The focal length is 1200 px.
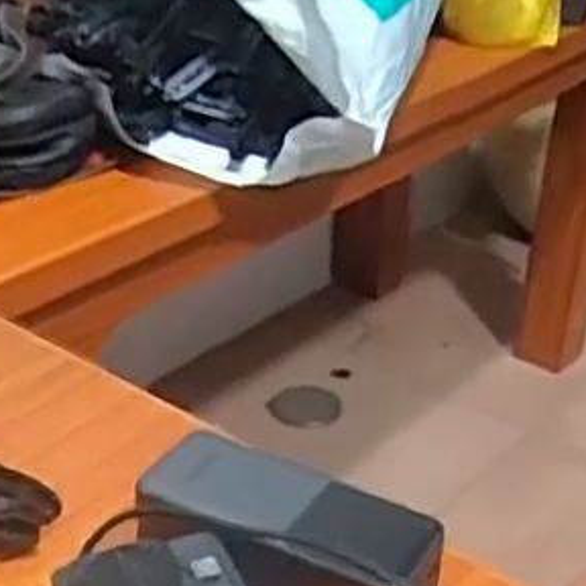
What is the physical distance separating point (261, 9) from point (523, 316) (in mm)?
1271

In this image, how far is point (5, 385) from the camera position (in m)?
0.672

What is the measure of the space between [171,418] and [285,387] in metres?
1.067

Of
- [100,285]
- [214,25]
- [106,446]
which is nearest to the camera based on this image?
[106,446]

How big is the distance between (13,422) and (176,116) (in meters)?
0.413

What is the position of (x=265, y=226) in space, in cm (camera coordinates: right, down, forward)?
(-2.4, -5.6, 102.9)

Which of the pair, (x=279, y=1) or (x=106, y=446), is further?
(x=279, y=1)

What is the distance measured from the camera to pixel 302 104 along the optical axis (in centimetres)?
99.8

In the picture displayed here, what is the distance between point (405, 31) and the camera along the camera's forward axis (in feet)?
3.500

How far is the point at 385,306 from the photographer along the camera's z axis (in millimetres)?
1998

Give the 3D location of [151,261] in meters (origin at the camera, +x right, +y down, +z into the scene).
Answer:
(-0.109, -0.024, 0.932)

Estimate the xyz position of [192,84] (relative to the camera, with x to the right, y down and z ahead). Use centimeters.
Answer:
(-8.2, -17.0, 98.7)

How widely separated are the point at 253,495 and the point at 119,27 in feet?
1.844

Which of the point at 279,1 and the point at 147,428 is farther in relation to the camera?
the point at 279,1

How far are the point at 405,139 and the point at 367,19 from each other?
144 mm

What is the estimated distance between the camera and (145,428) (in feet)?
2.119

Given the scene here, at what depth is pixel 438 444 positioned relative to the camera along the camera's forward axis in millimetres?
1686

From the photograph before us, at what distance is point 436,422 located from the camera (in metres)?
1.723

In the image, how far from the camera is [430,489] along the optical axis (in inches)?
64.40

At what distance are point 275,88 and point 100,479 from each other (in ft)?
1.569

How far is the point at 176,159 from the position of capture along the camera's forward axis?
3.130 ft

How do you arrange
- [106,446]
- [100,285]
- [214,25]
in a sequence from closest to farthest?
1. [106,446]
2. [100,285]
3. [214,25]

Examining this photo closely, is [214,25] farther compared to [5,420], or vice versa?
[214,25]
